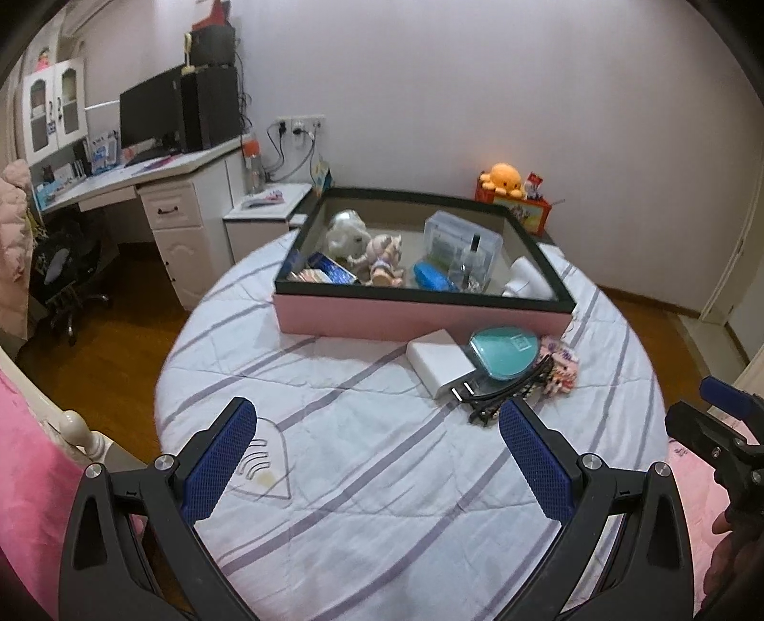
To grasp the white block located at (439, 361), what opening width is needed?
It's about 0.043 m across.
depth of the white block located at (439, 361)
The depth is 0.232 m.
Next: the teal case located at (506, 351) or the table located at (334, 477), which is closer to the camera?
The table, it seems.
